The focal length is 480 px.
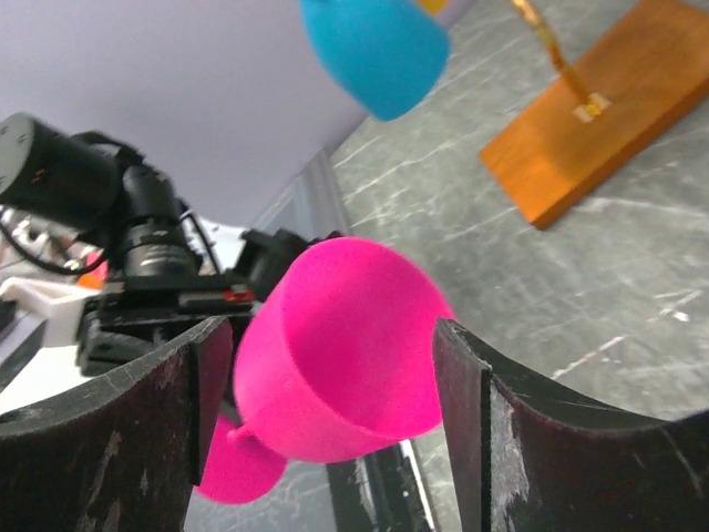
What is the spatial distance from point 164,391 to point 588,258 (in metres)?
0.393

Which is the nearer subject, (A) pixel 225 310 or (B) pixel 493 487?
(B) pixel 493 487

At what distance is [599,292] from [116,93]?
65.4cm

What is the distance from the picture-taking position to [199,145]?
74.9 cm

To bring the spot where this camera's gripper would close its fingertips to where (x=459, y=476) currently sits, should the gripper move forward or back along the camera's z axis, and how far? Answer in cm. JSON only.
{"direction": "back", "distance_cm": 3.6}

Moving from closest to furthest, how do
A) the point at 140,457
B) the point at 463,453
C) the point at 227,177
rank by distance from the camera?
the point at 140,457 < the point at 463,453 < the point at 227,177

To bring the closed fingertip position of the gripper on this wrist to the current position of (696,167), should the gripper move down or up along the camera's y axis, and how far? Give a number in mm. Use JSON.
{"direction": "up", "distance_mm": 94}

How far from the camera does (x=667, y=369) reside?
0.336 metres

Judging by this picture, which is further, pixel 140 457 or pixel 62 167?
pixel 62 167

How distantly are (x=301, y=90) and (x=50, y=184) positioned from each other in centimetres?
49.9

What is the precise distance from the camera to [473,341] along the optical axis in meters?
0.116

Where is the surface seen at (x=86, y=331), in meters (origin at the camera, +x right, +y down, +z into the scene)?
(-0.151, 0.037, 0.269)

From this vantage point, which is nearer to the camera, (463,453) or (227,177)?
(463,453)

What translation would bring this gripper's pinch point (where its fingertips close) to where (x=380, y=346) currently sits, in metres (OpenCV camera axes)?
(0.018, 0.015, 0.052)

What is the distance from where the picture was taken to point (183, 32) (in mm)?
626

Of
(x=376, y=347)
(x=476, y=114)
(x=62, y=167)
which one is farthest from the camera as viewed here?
(x=476, y=114)

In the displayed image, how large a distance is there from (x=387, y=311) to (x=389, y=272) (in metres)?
0.017

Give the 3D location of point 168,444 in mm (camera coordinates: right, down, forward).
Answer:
(-38, 37, 98)

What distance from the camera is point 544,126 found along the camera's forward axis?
0.467m

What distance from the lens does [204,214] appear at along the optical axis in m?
0.850

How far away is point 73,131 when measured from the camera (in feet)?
2.270

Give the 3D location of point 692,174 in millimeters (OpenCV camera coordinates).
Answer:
(263, -71, 372)

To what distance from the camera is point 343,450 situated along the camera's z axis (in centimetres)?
18.0

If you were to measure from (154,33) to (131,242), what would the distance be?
0.436 meters

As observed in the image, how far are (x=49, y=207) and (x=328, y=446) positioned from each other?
228 mm

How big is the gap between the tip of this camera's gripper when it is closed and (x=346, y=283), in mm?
52

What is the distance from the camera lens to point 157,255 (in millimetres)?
309
